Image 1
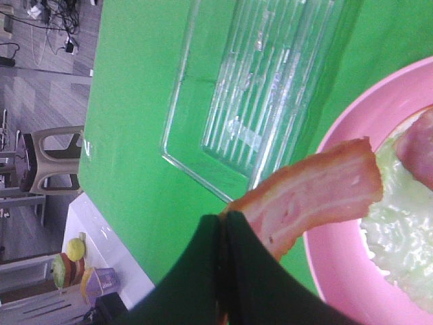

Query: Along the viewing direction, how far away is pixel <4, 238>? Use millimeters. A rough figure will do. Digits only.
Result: 3740
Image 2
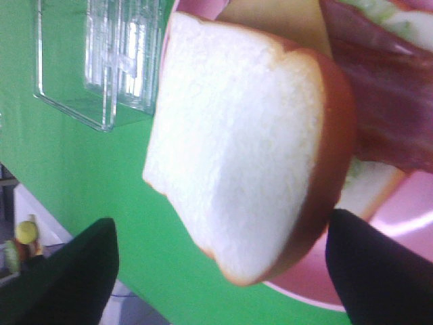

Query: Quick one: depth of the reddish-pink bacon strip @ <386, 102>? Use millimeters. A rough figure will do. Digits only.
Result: 137
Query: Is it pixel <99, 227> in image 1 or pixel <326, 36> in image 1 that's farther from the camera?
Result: pixel <99, 227> in image 1
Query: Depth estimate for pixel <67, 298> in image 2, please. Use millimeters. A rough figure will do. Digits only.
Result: 84
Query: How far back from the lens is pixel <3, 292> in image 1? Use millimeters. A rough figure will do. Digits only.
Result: 1281
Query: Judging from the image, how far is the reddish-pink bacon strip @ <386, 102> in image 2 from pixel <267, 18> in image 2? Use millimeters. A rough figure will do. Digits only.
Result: 67
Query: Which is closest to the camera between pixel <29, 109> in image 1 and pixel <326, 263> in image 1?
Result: pixel <326, 263> in image 1
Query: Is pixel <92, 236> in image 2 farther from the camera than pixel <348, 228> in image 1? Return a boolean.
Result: false
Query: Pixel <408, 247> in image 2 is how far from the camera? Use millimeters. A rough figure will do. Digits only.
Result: 167
